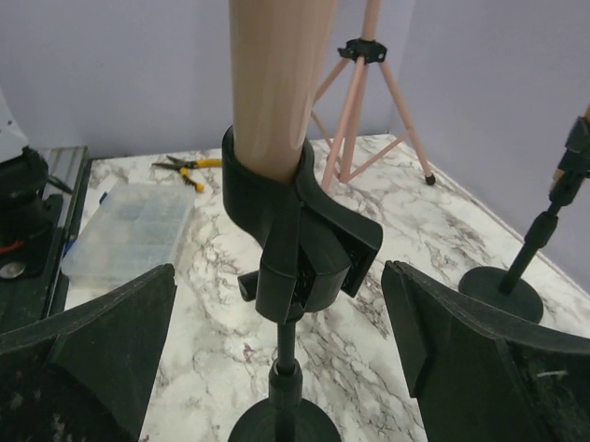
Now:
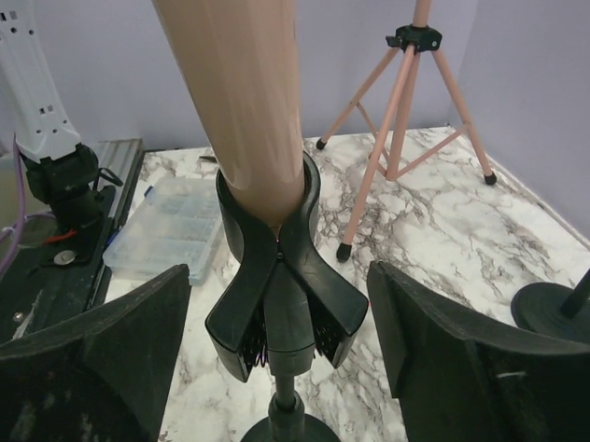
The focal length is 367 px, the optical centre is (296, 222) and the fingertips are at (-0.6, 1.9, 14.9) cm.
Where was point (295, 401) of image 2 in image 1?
[294, 366]
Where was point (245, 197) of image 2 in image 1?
[258, 164]
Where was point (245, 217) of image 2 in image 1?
[262, 179]
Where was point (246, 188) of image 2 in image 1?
[262, 155]
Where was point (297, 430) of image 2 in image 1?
[298, 393]
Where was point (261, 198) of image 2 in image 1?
[273, 163]
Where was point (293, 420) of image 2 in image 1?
[295, 382]
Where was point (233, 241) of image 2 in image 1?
[242, 210]
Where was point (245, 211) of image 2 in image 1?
[260, 175]
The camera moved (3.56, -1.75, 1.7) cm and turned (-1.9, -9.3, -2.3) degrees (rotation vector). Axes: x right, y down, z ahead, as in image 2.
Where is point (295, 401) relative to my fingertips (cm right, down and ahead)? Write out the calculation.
Match in image 1: (294, 366)
Lens distortion: small
Without the rotation = (294, 366) rotated by (1.9, 9.3, 2.3) degrees = (348, 355)
Shift in x = 348 - 295 = 53 px
Pixels from centre = 348 - 296 = 52 px
Depth = (focal length * move right - pixels from centre * move ahead) / shift = (367 * 3.56 - 52 * 1.7) / 53 = (1306.52 - 88.4) / 53 = 1218.12 / 53 = 23.0 cm
Right of the camera = (x - centre x) * depth / focal length = (295 - 296) * 23.0 / 367 = -0.1 cm
Down from the camera = (y - centre y) * depth / focal length = (401 - 222) * 23.0 / 367 = 11.2 cm
From the fingertips = (right, down, depth) - fingertips = (-0.1, 11.2, 23.0) - (-0.6, 1.9, 14.9) = (0.5, 9.3, 8.1) cm
Would closing now pinch that exact spot? no
